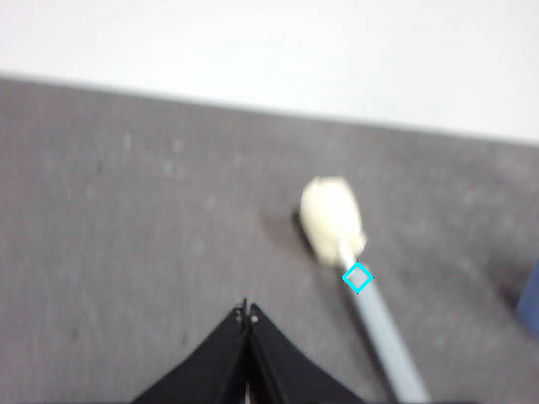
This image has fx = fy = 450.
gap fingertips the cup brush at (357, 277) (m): 0.268
